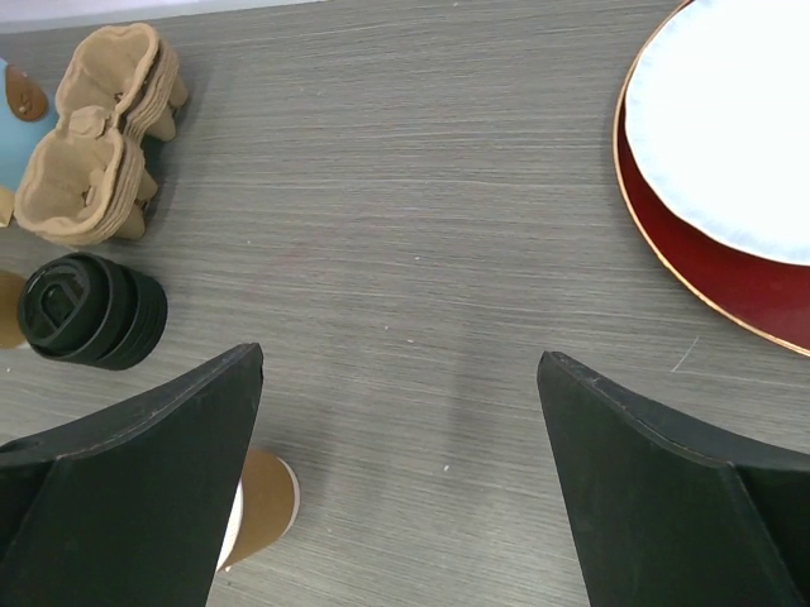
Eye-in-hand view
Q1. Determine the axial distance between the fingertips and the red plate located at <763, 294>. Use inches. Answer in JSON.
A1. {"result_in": 4.2}

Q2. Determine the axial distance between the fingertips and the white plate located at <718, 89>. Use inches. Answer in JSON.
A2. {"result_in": 9.3}

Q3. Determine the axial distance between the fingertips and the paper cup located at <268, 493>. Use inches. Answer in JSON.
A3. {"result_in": 0.8}

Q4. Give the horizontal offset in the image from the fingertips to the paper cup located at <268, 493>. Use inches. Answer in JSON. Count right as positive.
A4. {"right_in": -3.2}

